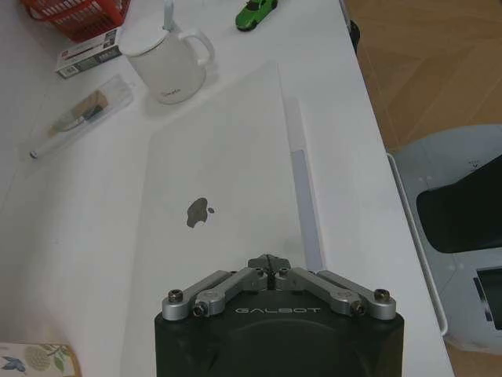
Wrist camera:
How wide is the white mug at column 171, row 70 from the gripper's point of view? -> approximately 4.2 inches
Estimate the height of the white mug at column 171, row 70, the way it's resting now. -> approximately 3.4 inches
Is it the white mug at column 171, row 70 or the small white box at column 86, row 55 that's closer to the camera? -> the white mug
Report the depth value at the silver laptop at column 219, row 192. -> approximately 14.2 inches
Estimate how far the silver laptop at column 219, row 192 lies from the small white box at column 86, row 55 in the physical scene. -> approximately 17.8 inches
